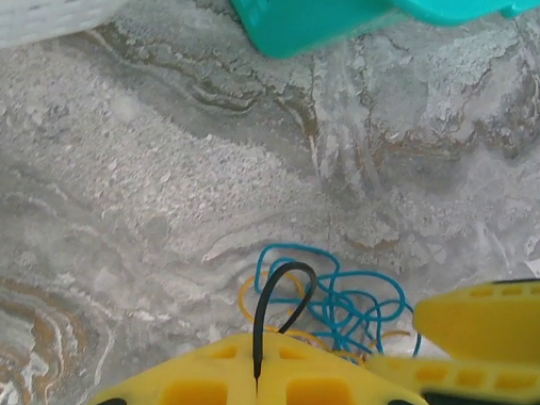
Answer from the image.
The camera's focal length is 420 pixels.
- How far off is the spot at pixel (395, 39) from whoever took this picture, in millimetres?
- 277 millimetres.
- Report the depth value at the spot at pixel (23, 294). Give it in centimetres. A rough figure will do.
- 15 centimetres.
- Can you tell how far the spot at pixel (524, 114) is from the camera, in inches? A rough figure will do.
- 13 inches.
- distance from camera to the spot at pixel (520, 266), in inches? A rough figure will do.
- 12 inches.
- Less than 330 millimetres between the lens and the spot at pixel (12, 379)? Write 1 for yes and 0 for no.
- 1
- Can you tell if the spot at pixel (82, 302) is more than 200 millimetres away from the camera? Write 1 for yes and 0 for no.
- 0
